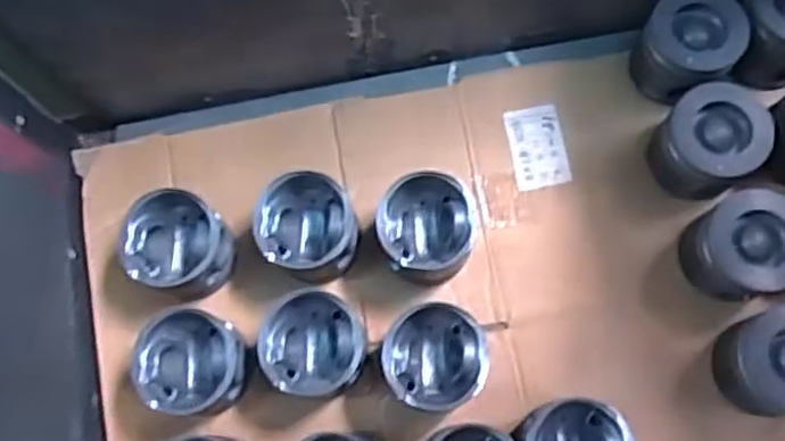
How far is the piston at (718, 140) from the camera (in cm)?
69.9
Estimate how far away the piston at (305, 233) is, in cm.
68.9
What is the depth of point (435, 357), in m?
0.615
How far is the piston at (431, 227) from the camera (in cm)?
68.5
